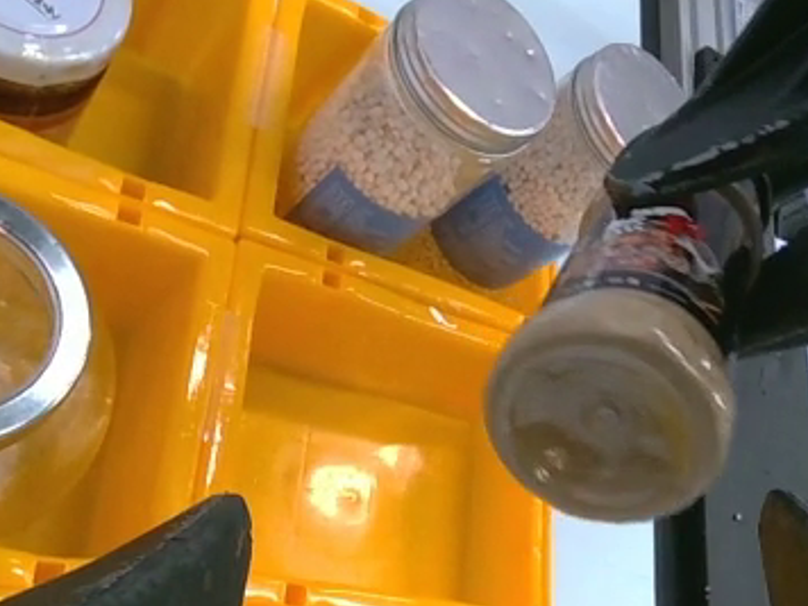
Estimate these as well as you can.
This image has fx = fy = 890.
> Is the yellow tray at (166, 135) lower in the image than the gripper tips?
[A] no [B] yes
[A] no
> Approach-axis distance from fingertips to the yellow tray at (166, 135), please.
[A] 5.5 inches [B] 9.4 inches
[B] 9.4 inches
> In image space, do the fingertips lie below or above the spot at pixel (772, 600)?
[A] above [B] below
[A] above
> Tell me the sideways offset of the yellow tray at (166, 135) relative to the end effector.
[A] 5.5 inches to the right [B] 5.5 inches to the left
[B] 5.5 inches to the left
